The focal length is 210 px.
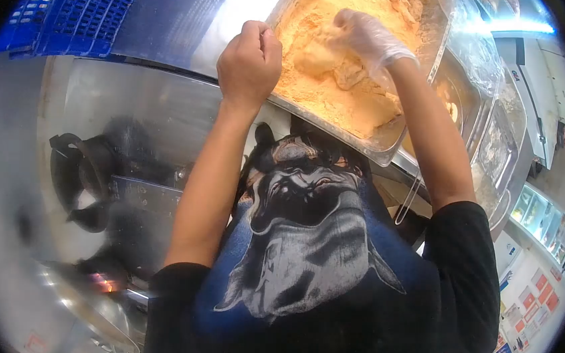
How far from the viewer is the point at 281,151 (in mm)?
377

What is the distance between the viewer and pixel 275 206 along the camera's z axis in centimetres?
21.4

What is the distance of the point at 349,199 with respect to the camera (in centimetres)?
17.9

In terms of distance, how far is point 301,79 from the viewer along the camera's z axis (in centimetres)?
40.0

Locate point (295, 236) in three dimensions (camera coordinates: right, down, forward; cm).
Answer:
(1.0, 4.4, 14.8)

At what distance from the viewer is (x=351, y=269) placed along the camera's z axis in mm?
96

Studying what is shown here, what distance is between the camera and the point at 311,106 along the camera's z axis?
41.2cm

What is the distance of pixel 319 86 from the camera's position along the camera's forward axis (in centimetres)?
40.1

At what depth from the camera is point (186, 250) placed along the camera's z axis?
255 mm

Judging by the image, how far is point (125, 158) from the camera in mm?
475
